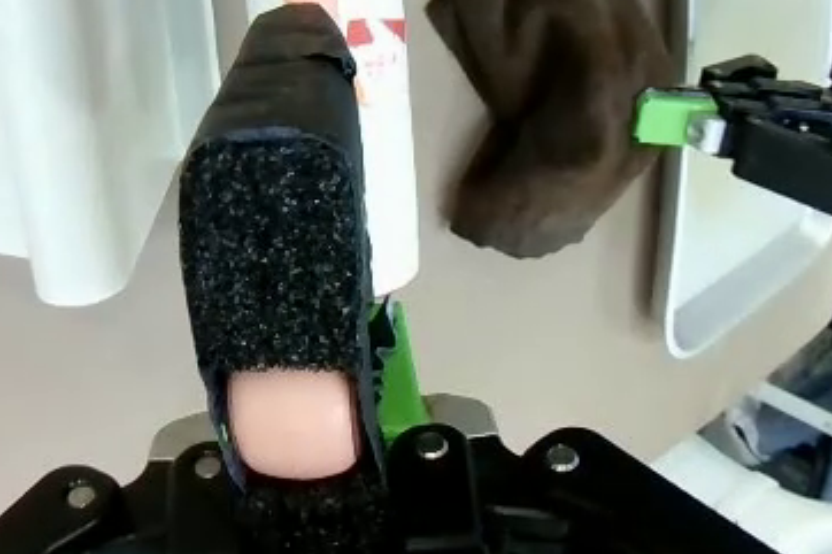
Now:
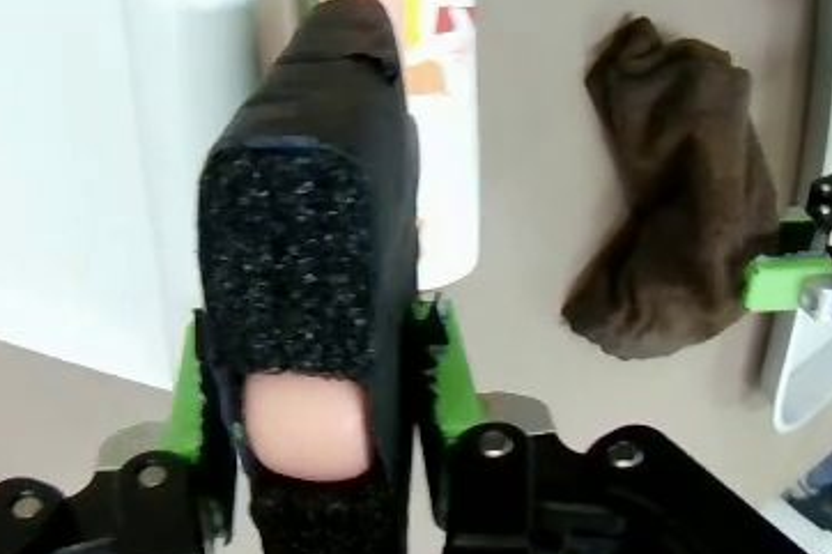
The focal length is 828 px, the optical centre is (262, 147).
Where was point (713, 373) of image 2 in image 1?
[601, 297]
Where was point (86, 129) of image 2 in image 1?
out of view
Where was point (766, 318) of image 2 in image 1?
[650, 234]
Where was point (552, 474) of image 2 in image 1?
on the gripper
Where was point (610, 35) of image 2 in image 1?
out of view
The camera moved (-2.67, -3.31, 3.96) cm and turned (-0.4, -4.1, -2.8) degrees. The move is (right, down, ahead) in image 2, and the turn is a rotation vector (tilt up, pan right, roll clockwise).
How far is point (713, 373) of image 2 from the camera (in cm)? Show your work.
Match in image 1: (601, 297)
Lens distortion: too large to triangulate
Depth by eye: about 44.6 cm
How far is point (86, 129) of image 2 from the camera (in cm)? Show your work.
Match in image 1: out of view, so can't triangulate
Depth by eye: about 18.2 cm
